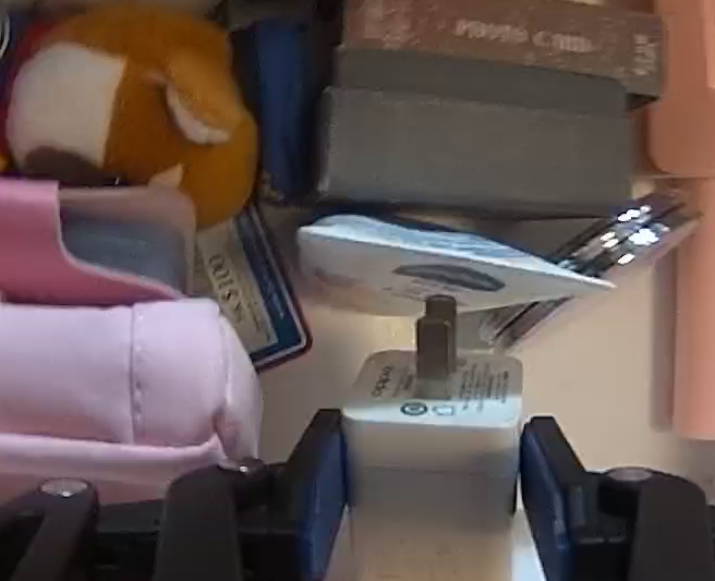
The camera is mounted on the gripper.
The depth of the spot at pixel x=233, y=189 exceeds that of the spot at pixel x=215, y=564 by 4.4 inches.
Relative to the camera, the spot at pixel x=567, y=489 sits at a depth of 4.2 inches.
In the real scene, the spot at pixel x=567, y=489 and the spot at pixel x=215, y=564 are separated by 2.0 inches, point to point.
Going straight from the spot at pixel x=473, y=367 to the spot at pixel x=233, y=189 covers 3.0 inches.
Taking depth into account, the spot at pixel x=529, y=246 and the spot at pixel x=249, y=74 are 3.0 inches apart.
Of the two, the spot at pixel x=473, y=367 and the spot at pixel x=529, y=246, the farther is the spot at pixel x=529, y=246.
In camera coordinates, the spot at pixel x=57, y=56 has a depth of 6.5 inches.
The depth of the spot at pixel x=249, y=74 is 7.4 inches.
